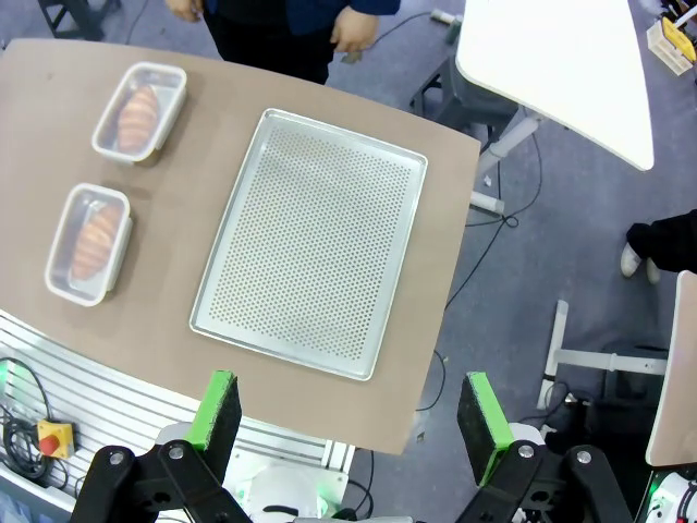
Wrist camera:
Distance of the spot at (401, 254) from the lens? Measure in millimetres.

656 millimetres.

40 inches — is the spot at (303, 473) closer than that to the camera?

Yes.

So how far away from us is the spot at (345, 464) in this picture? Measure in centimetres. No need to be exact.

74 centimetres.

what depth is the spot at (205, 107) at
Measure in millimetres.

651 millimetres.

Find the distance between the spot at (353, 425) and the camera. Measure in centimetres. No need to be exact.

62 centimetres.

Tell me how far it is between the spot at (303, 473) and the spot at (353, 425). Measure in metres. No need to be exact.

0.19 metres.

